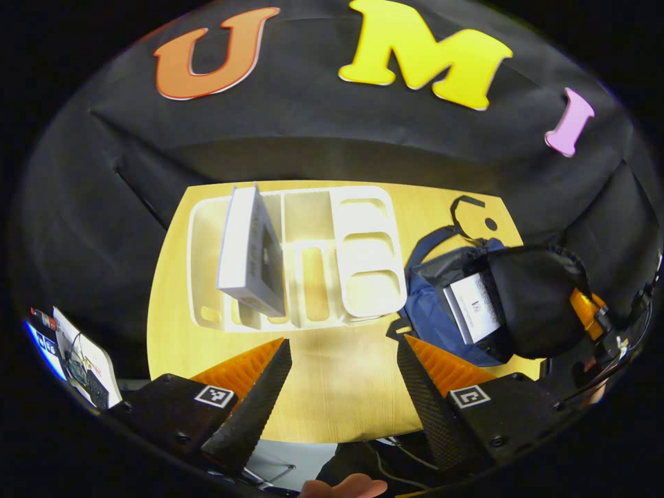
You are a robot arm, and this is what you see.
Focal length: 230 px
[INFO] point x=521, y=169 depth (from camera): 43.8 centimeters.
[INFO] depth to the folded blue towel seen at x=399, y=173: Can't see any folded blue towel.
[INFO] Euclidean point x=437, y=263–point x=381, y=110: 39.9 centimeters.
